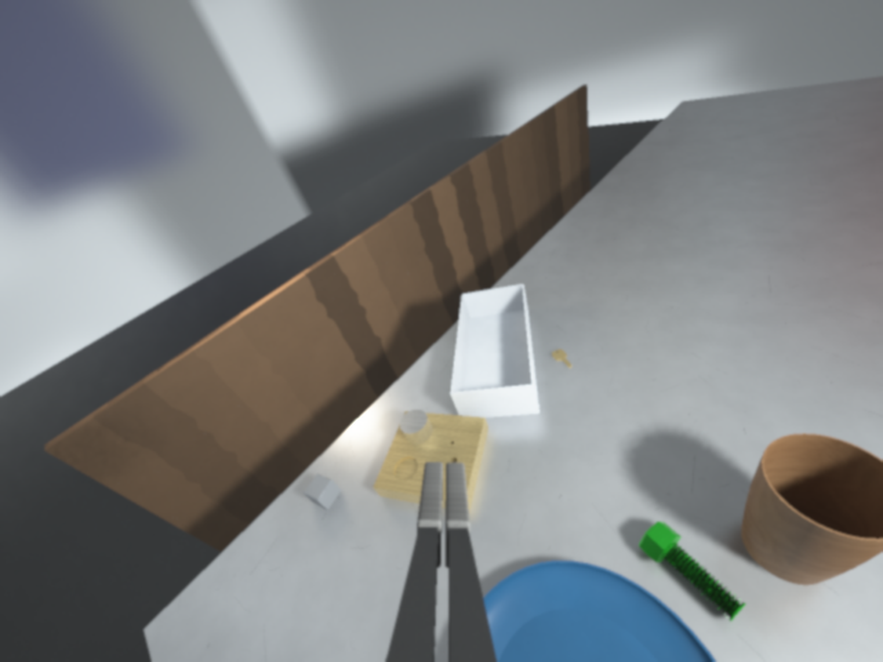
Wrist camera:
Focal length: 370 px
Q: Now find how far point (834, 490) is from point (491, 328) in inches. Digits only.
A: 18
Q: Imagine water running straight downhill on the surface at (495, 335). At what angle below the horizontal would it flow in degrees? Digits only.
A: 0
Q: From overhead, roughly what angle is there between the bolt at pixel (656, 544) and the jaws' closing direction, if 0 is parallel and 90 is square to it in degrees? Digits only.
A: 57
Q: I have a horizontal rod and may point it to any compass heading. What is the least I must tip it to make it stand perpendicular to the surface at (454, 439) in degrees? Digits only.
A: 90
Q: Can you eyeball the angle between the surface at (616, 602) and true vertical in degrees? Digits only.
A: 68
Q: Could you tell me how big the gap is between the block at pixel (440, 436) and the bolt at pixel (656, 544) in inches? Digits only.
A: 7
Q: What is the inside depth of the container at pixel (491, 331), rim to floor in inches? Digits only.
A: 2
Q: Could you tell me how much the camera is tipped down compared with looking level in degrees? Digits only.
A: 38
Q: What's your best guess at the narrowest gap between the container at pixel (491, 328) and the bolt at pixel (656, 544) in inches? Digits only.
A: 7
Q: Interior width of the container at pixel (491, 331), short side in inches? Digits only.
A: 4
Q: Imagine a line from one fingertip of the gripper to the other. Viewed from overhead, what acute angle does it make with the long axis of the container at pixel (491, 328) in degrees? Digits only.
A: 85
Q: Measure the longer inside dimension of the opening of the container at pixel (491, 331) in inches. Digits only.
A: 9
